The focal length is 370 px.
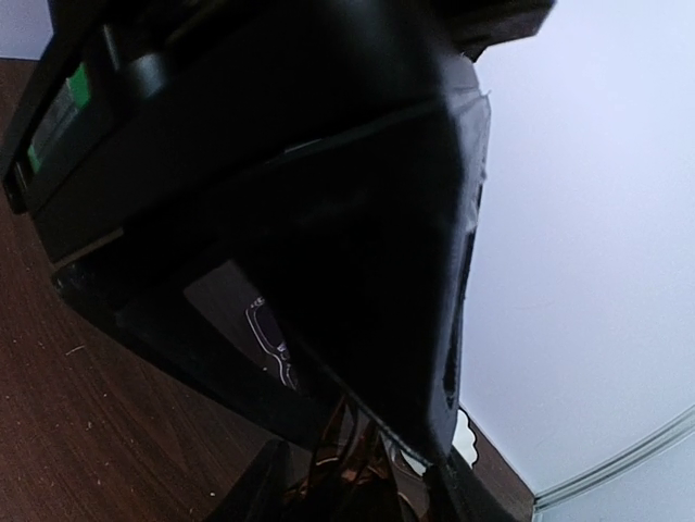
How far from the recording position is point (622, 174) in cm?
45.5

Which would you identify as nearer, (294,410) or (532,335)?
(294,410)

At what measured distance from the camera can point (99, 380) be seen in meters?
0.24

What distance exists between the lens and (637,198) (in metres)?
0.45

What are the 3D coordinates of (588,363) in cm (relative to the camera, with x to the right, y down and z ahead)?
(39.8, 17.9, 51.9)

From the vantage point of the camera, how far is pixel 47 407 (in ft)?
0.63

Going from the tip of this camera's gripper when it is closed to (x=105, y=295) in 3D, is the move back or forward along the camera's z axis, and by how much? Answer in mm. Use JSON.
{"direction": "back", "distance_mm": 40}

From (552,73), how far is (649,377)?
1.764 ft

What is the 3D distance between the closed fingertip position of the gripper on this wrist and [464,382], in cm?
58.4

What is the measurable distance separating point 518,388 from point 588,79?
0.53 m

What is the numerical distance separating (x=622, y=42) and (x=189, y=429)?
76.6cm

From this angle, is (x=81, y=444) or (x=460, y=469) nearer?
(x=460, y=469)

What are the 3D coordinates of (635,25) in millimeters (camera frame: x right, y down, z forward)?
(460, -377, 390)

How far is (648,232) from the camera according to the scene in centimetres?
44.9

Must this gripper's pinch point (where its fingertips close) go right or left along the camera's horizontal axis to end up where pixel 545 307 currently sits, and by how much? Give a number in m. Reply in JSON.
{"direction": "right", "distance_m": 0.312}

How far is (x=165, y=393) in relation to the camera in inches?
10.90

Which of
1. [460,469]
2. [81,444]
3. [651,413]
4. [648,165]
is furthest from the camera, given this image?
[651,413]

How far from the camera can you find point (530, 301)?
0.55m

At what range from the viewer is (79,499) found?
0.17 metres

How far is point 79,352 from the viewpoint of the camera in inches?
9.43

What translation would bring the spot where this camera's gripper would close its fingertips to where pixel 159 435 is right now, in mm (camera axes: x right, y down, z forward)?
(-159, 89, 155)

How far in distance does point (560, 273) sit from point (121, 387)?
593 millimetres

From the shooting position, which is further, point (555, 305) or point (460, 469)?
point (555, 305)

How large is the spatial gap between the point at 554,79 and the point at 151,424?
675 millimetres

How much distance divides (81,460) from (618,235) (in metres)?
0.70

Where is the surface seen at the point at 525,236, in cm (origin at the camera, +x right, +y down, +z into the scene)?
(27.2, -3.4, 53.8)

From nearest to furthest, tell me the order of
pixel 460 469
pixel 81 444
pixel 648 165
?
pixel 460 469, pixel 81 444, pixel 648 165
